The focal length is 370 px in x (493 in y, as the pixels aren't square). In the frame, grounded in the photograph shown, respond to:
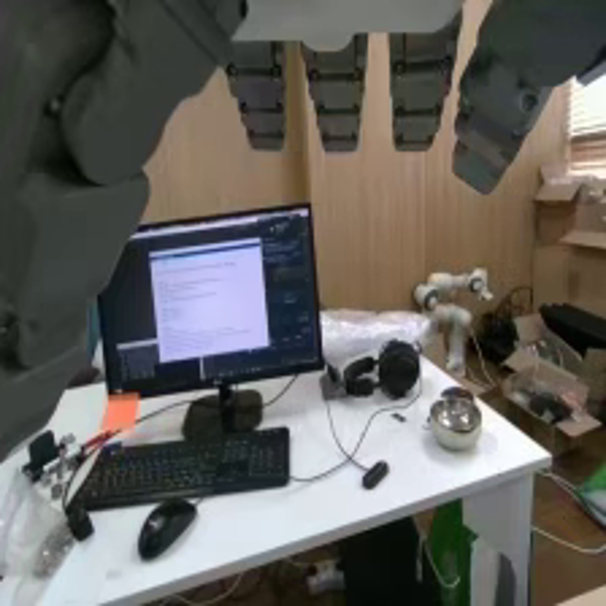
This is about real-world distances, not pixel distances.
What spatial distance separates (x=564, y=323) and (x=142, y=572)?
7.945 feet

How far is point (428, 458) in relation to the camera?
2.545ft

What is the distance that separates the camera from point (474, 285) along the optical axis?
104.63 inches

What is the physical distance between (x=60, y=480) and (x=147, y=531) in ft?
1.07

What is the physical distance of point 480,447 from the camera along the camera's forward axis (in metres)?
0.79

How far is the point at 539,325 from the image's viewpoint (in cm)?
241.7

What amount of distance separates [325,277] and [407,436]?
176.5cm

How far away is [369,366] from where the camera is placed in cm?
107.3

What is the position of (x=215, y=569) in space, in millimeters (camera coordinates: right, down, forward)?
(-149, 328, 597)

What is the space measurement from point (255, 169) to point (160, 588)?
2206mm

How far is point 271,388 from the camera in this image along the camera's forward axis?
3.560ft

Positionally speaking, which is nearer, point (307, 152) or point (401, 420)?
point (401, 420)

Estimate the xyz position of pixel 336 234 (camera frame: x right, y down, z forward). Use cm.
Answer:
(20.5, -34.8, 254.6)

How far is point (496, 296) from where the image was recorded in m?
3.08

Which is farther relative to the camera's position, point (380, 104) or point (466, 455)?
point (380, 104)

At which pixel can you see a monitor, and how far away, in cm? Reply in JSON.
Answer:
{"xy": [209, 290], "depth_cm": 92.3}

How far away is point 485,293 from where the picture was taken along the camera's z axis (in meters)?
2.66

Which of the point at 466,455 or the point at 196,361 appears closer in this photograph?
the point at 466,455
